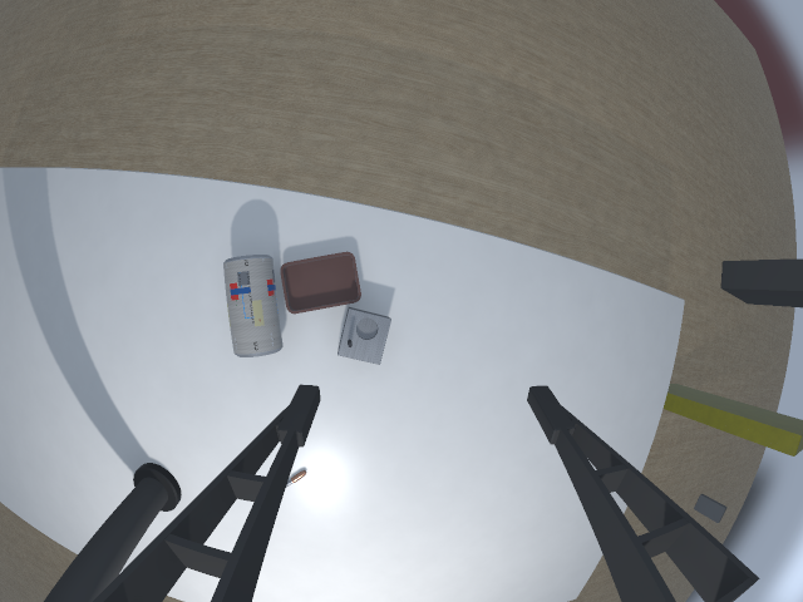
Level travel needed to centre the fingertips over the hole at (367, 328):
0.014 metres
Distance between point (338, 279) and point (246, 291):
0.127 metres
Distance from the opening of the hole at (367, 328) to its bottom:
0.007 metres
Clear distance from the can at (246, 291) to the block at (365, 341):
0.072 metres
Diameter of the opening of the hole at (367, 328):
0.028 metres
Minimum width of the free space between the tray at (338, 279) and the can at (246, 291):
0.008 metres
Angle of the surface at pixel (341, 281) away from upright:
90°
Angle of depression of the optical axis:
80°
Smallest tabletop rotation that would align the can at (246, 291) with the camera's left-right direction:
84°
